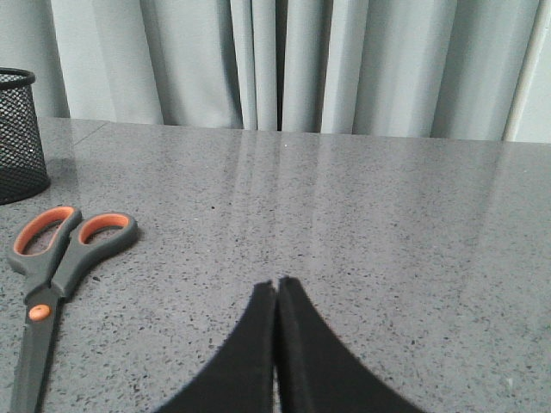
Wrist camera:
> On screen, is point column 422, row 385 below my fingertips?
Yes
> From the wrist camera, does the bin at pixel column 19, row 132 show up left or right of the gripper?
left
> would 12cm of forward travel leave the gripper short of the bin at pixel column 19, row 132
Yes
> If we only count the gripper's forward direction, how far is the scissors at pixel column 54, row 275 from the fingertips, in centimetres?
12.3
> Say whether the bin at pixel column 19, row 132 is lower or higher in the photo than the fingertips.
Higher
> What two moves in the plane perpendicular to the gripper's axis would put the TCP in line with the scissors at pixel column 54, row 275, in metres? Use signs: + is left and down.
(0.132, 0.061)
